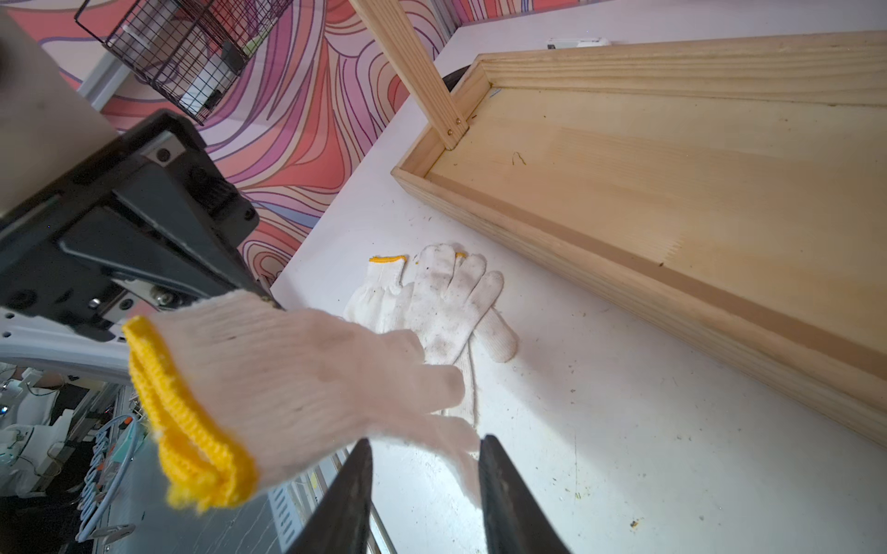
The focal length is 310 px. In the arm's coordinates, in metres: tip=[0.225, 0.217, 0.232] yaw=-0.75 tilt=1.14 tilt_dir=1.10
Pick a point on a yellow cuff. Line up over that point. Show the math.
Yellow cuff: at (208, 466)
Spot straight below the gripper: (567, 486)
Offset right in the image ≈ -0.041 m
Offset up in the image ≈ -0.005 m, ignoring height (the point only appears above the landing spot because of the viewpoint)
Image right, in the arm's axes = (cos(yaw), sin(yaw)) = (cos(-0.75), sin(-0.75)) = (0.732, -0.682)
Image up, in the arm's axes = (-sin(yaw), cos(yaw)) = (0.682, 0.732)
Move = offset right × image right + offset up × image up = -0.041 × (0.732, -0.682) + (-0.005) × (0.682, 0.732) = (-0.033, 0.024) m
New position = tip + move = (0.225, 0.217) + (-0.033, 0.024) = (0.192, 0.241) m
Distance to move = √((-0.033)² + 0.024²) = 0.041 m
Lined up to begin with (within 0.02 m)? 0.041 ≥ 0.02, so no
